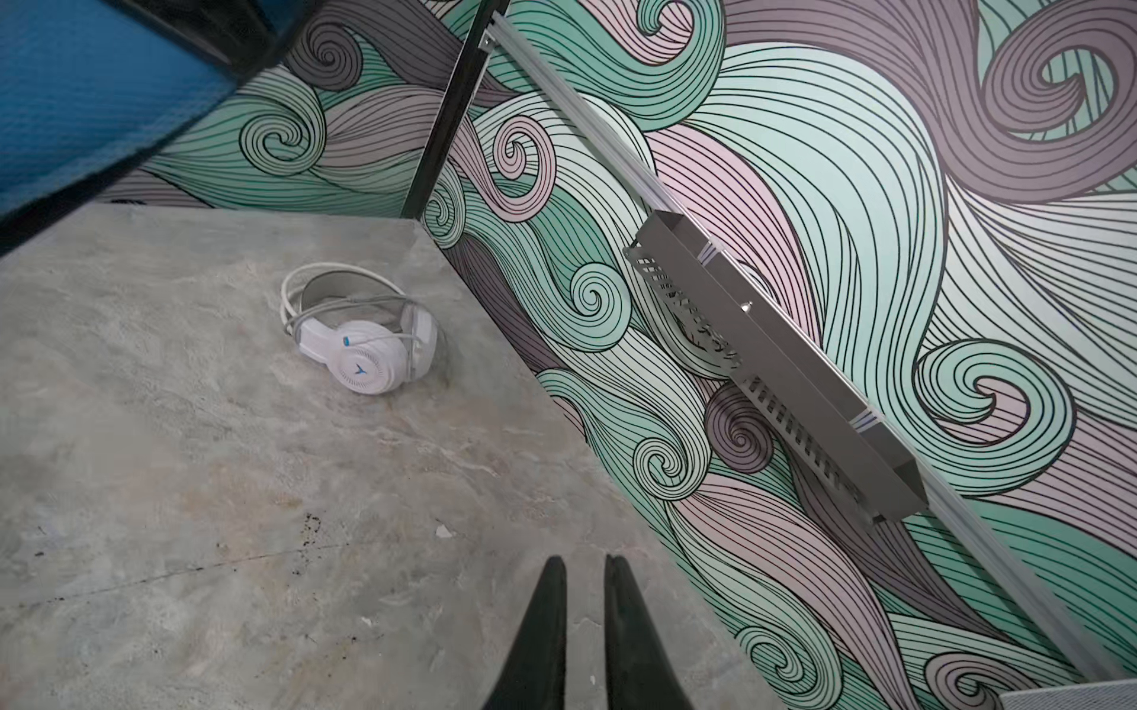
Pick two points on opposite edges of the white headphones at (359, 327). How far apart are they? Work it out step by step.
True size ≈ 24.6 cm
Edges: (290, 273), (421, 376)
Size in pixels = √((421 − 290)² + (376 − 273)²) = 167 px
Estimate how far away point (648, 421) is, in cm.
70.3
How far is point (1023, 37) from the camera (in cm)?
39.6
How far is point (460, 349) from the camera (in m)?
0.707
